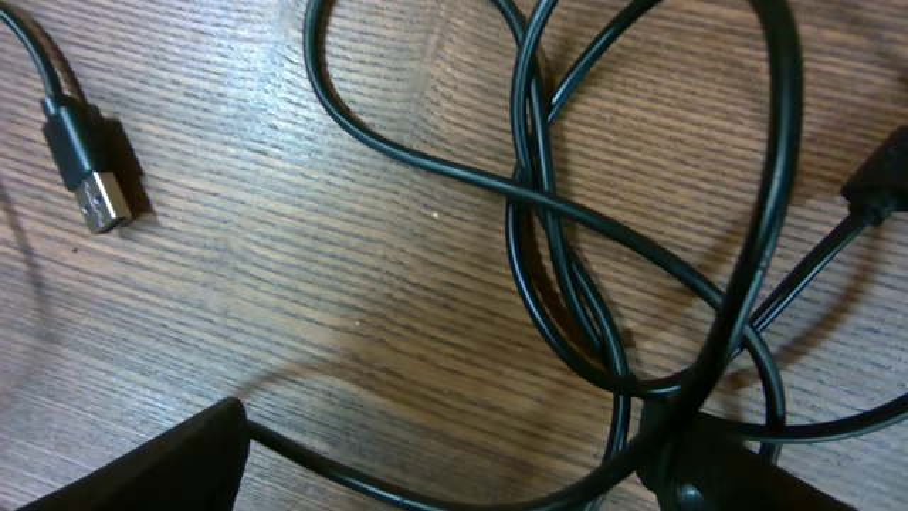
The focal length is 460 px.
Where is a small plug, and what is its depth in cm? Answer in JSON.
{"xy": [74, 129], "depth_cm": 11.0}
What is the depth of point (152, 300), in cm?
12.1
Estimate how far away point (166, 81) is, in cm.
11.5
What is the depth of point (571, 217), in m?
0.10
